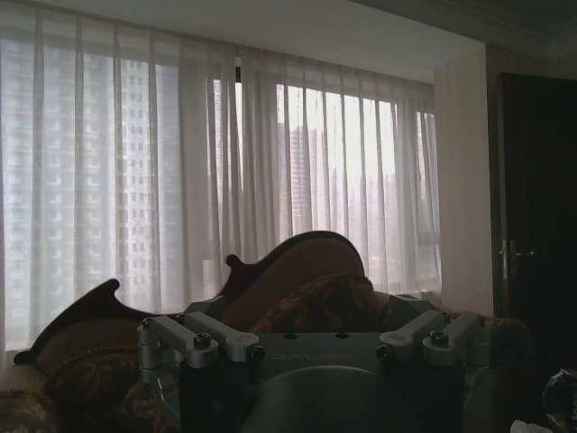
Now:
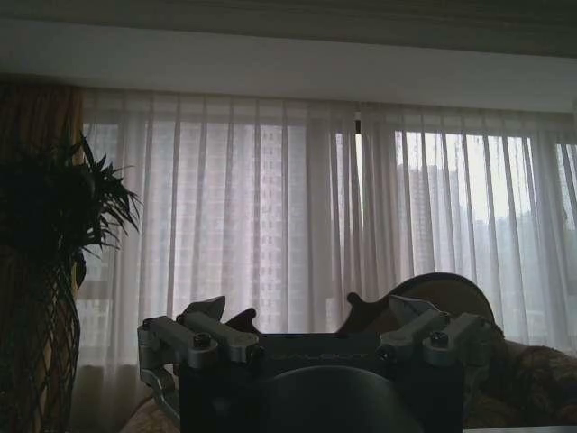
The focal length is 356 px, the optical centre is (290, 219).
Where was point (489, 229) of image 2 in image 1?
[360, 188]
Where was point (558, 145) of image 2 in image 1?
[418, 113]
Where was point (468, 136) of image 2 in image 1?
[346, 96]
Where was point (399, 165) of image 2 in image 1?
[280, 120]
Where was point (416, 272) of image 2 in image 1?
[294, 230]
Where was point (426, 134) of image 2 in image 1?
[308, 90]
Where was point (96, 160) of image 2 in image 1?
out of view
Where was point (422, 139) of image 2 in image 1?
[303, 95]
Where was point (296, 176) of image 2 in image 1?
[167, 124]
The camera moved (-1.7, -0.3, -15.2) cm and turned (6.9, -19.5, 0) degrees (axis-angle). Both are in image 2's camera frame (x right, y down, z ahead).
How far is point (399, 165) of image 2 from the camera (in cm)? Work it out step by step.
In image 1: (280, 120)
Lens distortion: small
Without the rotation = (280, 120) rotated by (-6.9, 19.5, 0) degrees = (404, 162)
Shift in x = 404 - 399 = 5 px, too small to triangulate
Depth by eye ≈ 261.6 cm
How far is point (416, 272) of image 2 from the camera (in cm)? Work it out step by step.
In image 1: (294, 230)
Lens distortion: small
Without the rotation = (294, 230) rotated by (-6.9, 19.5, 0) degrees = (422, 276)
Shift in x = 422 - 416 = 6 px, too small to triangulate
Depth by eye ≈ 248.9 cm
